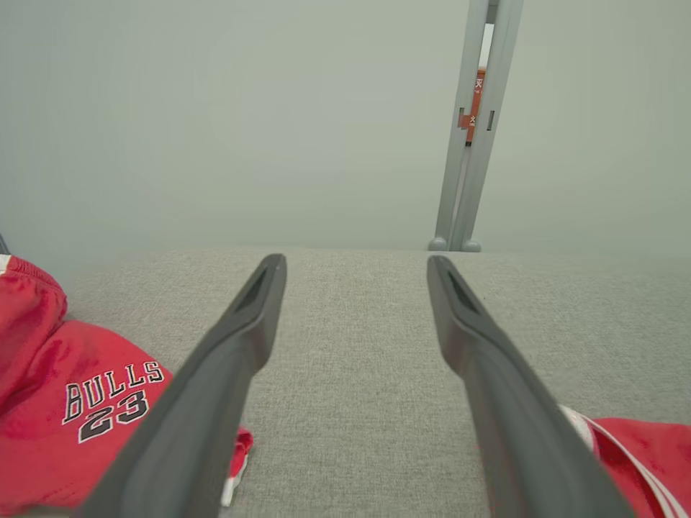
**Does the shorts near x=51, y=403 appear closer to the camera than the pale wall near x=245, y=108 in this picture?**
yep

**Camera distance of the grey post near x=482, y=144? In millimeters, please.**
639 mm

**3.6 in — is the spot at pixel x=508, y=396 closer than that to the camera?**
yep

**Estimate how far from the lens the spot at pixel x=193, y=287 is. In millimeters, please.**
354 mm

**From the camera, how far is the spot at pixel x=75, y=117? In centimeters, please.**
63.4 cm

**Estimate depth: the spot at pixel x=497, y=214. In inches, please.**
27.8 in

